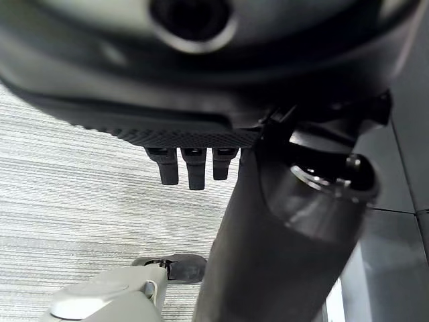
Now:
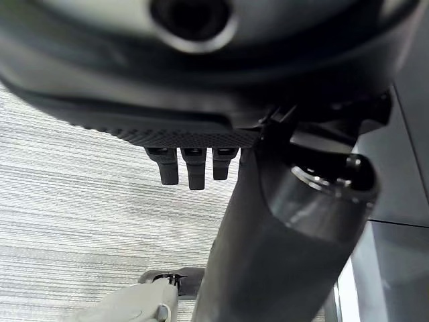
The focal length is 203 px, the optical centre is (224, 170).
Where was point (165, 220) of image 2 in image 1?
[155, 208]
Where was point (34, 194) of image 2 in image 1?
[22, 184]
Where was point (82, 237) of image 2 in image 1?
[72, 225]
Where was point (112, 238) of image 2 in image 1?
[102, 227]
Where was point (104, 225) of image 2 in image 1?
[94, 214]
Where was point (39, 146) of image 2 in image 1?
[26, 137]
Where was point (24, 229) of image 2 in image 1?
[14, 219]
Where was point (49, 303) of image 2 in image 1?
[41, 290]
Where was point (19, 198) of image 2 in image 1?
[8, 188]
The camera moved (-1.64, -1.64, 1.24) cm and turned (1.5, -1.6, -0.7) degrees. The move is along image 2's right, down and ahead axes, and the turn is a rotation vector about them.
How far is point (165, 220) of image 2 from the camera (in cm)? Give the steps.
Same point in image 1: (155, 208)
Lens distortion: small
Corrected for the turn = (155, 208) rotated by (-1.5, 1.6, 0.7) degrees = (160, 212)
Shift in y = 212 - 220 = -8 px, too small to triangulate
Depth by eye ≈ 55.4 cm
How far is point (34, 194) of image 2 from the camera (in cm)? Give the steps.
Same point in image 1: (22, 184)
Lens distortion: small
Corrected for the turn = (22, 184) rotated by (-1.5, 1.6, 0.7) degrees = (32, 187)
Shift in y = 187 - 194 = -7 px, too small to triangulate
Depth by eye ≈ 49.3 cm
